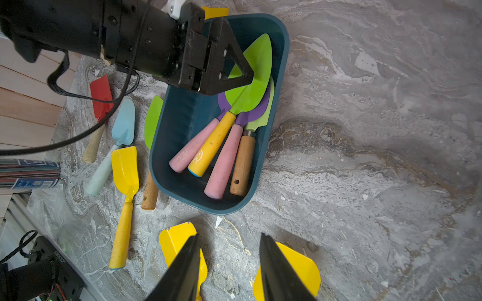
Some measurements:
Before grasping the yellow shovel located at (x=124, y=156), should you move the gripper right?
no
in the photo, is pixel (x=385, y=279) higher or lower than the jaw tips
In the photo, pixel (x=385, y=279) appears lower than the jaw tips.
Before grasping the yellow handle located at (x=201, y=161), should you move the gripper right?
no
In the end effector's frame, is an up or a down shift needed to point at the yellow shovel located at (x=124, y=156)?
In gripper coordinates, the vertical direction toward the yellow shovel located at (x=124, y=156) is down.
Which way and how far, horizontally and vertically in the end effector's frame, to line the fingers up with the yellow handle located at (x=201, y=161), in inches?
To center the yellow handle located at (x=201, y=161) on the tool axis, the gripper moves 1.8 inches to the left and 1.5 inches down.
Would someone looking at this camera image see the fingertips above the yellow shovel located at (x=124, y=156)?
No.
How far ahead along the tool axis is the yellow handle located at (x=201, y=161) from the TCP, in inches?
Along where the gripper points, the separation between its tips and the yellow handle located at (x=201, y=161) is 5.8 inches.
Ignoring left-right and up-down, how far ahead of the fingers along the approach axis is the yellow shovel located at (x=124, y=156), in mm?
For the fingertips to be even with the yellow shovel located at (x=124, y=156), the arm must advance 226 millimeters.
